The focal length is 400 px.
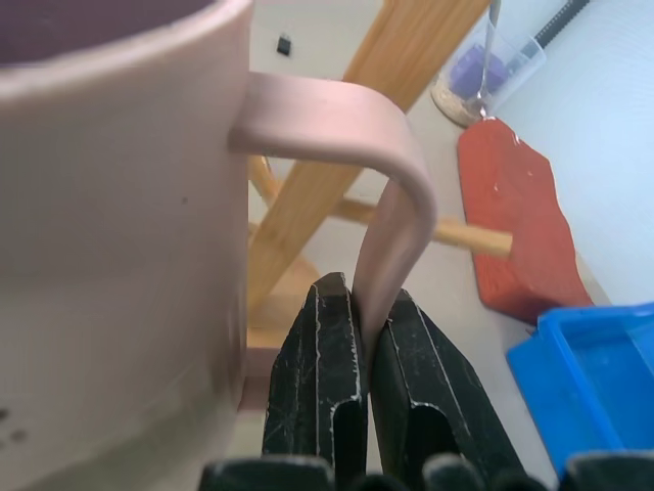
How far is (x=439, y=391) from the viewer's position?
0.198 ft

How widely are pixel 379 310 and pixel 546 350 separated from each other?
301mm

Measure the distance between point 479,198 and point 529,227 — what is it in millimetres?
57

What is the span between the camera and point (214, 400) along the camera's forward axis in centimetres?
9.0

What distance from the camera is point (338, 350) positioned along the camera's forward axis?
0.065 m

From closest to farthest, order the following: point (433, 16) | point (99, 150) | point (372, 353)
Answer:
point (99, 150)
point (372, 353)
point (433, 16)

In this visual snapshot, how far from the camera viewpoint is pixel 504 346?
14.07 inches

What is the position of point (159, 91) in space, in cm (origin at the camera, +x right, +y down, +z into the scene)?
(-2.1, -2.0, 5.2)

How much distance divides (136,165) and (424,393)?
0.173 feet

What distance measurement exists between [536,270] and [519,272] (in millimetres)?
28

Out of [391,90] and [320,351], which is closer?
[320,351]

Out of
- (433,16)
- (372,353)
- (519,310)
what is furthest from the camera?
(519,310)

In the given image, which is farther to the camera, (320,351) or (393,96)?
(393,96)

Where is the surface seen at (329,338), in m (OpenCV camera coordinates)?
(0.001, 0.015, 0.067)

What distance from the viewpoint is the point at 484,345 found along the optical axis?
1.142ft

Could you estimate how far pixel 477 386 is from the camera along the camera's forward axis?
0.204 ft

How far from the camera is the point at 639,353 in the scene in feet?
1.356

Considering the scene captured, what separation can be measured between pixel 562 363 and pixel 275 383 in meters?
0.305

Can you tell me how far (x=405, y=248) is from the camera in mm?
63

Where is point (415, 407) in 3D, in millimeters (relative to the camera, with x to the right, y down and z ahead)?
(14, 24, 59)

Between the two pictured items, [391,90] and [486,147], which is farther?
[486,147]

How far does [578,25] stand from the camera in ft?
2.261

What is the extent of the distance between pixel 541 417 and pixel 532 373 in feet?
0.108
